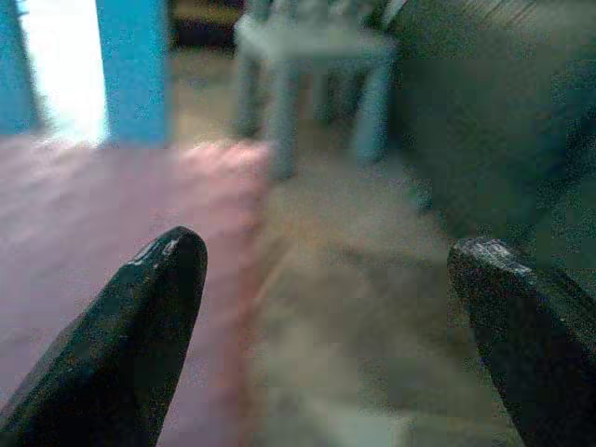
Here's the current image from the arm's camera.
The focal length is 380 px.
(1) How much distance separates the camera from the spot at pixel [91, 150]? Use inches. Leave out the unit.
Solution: 8.0
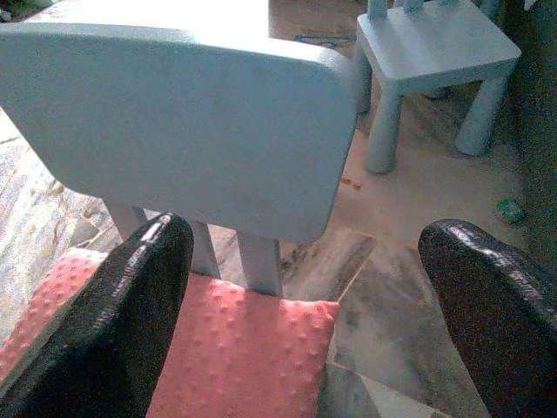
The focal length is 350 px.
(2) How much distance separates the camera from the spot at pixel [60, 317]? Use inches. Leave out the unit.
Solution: 2.4
